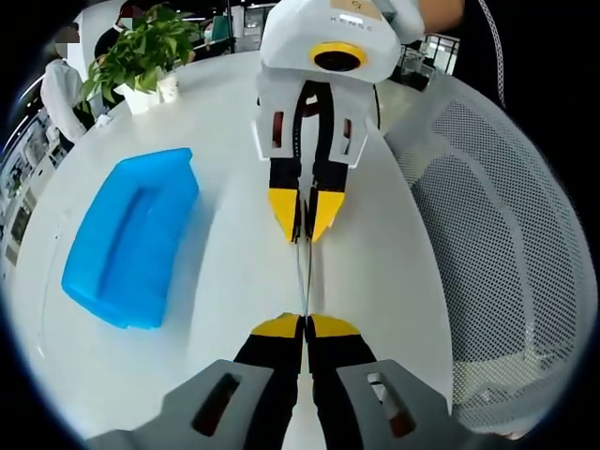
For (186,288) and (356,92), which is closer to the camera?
(356,92)

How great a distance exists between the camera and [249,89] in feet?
1.295

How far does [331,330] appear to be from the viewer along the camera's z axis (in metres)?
0.085

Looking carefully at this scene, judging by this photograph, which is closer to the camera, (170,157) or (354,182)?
(170,157)

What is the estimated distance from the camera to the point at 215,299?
0.135m

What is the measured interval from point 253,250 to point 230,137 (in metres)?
0.192

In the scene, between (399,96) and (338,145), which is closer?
(338,145)

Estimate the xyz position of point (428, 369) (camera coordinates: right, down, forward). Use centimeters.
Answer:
(10.3, 11.9, 10.7)

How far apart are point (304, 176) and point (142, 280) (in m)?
0.186

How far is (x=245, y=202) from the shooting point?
0.190 metres

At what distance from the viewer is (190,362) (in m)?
0.104

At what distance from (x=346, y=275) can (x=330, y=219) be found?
0.153 ft

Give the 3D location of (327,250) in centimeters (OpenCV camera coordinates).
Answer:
(2.0, 2.1, 16.6)

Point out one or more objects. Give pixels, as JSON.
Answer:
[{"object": "mesh chair", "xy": [496, 244]}, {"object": "container", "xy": [131, 239]}]

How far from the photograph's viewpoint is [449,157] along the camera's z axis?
198 millimetres

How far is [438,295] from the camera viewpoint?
0.474ft

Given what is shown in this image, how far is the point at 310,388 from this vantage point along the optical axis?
0.338ft

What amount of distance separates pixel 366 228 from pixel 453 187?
13.5 centimetres
